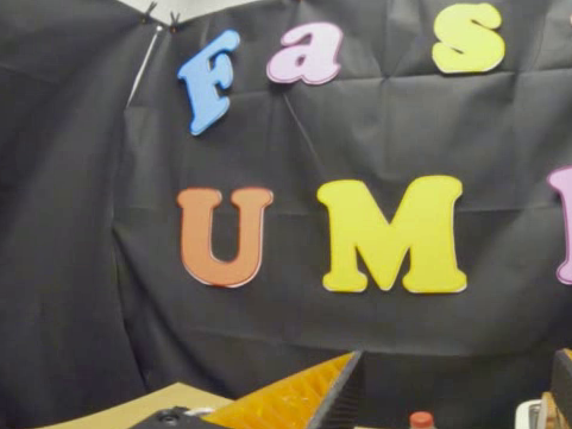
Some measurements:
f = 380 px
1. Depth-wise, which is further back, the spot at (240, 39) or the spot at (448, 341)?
spot at (240, 39)
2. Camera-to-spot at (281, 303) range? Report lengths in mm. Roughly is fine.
975
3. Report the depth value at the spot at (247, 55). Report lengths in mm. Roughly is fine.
1154
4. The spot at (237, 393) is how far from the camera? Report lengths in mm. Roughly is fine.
1016
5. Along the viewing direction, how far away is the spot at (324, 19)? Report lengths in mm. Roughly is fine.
1049
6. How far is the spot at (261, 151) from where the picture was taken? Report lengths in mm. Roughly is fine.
1057
